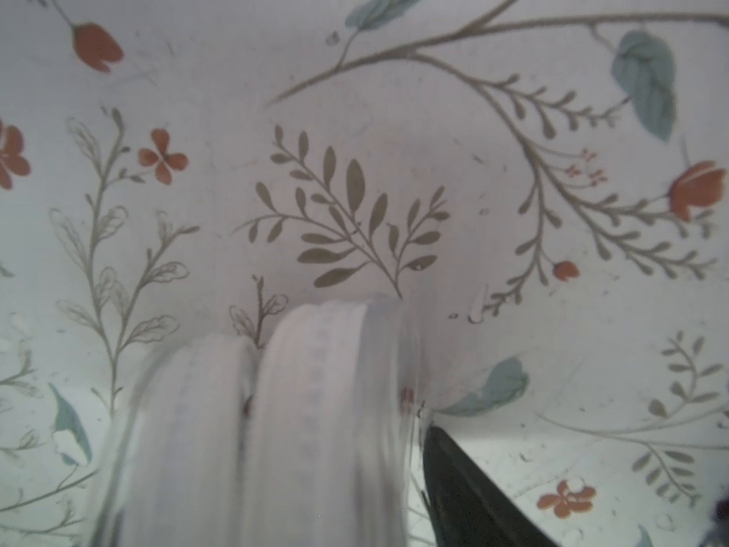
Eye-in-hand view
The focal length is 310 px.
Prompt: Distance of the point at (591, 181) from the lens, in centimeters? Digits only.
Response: 7.9

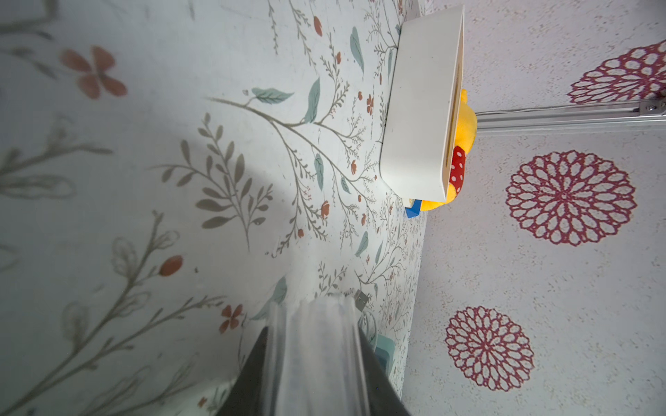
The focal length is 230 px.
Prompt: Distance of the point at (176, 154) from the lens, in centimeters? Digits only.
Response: 7.4

